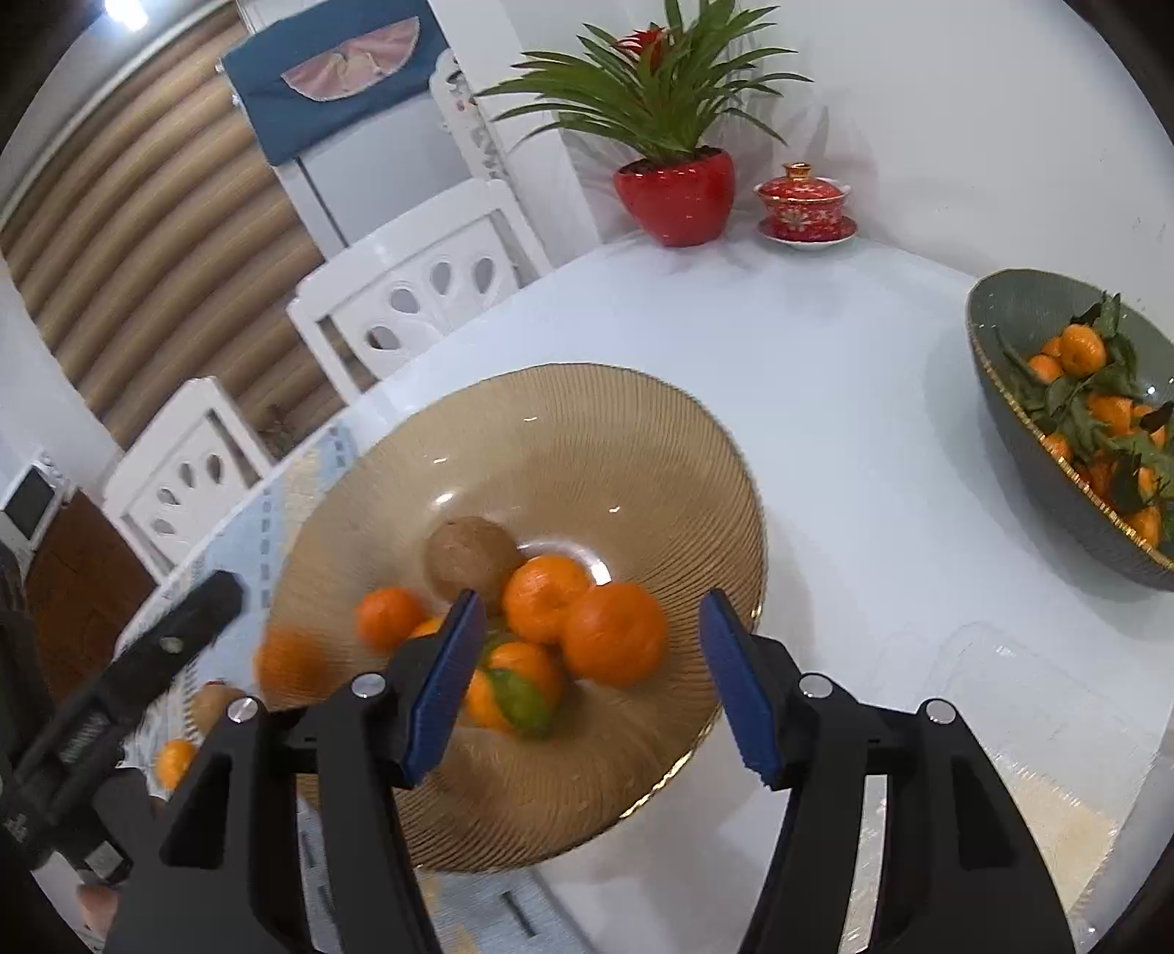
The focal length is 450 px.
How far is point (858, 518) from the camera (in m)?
0.218
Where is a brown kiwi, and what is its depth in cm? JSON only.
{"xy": [470, 558], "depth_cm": 22.6}
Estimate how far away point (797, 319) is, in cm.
34.6
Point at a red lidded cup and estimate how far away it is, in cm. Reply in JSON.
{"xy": [804, 202], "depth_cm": 36.1}
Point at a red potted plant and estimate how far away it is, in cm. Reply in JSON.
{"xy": [676, 184], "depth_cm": 42.8}
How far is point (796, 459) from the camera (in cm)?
25.8
